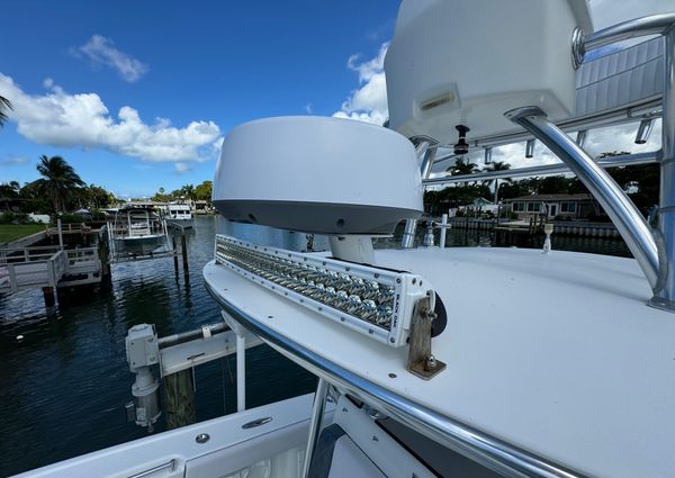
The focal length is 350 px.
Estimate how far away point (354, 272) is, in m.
0.91
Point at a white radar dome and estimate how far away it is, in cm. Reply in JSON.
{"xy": [318, 177], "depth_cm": 96.2}
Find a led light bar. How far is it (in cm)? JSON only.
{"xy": [332, 287], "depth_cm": 94.8}
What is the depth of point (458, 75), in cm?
104.0
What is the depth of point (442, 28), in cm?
104.3
